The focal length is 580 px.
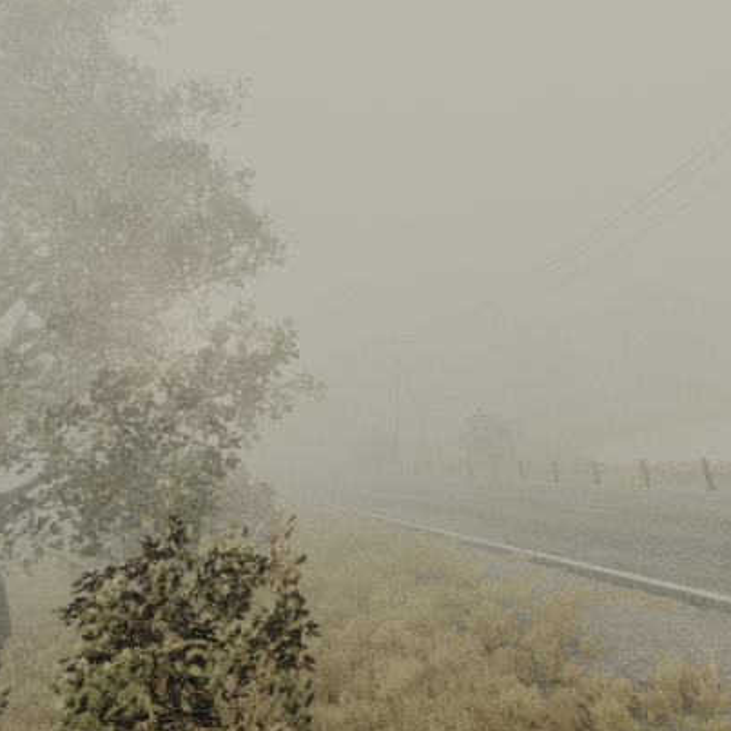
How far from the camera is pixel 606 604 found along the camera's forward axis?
35.8ft

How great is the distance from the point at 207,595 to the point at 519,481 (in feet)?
78.1

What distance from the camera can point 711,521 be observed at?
1436 centimetres

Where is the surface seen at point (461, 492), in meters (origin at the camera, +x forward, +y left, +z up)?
(26.97, -4.23, -5.66)

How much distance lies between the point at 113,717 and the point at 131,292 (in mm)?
9618

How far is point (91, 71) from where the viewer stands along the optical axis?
12945 mm

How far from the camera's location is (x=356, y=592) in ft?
44.1

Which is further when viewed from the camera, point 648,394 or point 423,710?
point 648,394

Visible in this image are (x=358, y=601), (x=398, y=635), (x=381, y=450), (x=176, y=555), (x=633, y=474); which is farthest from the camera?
(x=381, y=450)

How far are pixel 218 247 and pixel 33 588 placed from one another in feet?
51.4

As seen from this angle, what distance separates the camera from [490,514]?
66.7 ft

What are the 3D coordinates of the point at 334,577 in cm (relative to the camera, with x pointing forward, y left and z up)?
(1473, 83, -523)

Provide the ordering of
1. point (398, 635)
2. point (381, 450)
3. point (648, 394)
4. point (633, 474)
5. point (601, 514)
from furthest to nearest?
1. point (648, 394)
2. point (381, 450)
3. point (633, 474)
4. point (601, 514)
5. point (398, 635)

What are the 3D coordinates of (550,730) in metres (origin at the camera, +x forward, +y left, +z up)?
(6.66, -1.96, -3.91)

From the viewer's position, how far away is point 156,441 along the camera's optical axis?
1084 centimetres

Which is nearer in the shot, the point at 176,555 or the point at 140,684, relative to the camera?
the point at 140,684

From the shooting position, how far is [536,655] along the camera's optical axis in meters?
8.59

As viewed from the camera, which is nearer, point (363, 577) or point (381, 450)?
point (363, 577)

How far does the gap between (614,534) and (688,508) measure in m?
2.81
